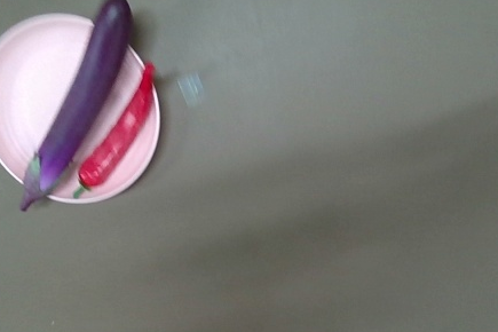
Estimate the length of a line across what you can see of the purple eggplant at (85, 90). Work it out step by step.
True span ≈ 22.7 cm
Edge pixels: (36, 200), (126, 2)
Span in the image = sqrt((126 - 36)^2 + (200 - 2)^2) = 217 px
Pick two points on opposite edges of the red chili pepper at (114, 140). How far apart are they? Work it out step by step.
True span ≈ 15.2 cm
Edge pixels: (80, 194), (152, 83)
Span in the image = sqrt((152 - 80)^2 + (194 - 83)^2) = 132 px
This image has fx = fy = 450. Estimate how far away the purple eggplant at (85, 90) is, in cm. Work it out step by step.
Distance from the camera = focal length * true span / span in the image = 450 * 22.7 / 217 = 47.1 cm
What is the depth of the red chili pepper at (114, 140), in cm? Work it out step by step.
Distance from the camera = focal length * true span / span in the image = 450 * 15.2 / 132 = 51.8 cm
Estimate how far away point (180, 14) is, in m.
0.47
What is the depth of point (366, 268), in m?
0.55
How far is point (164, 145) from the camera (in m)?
0.51
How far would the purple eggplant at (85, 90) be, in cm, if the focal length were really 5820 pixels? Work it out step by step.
Distance from the camera = focal length * true span / span in the image = 5820 * 22.7 / 217 = 608.8 cm
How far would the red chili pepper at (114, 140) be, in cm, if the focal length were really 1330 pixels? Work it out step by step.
Distance from the camera = focal length * true span / span in the image = 1330 * 15.2 / 132 = 153.2 cm
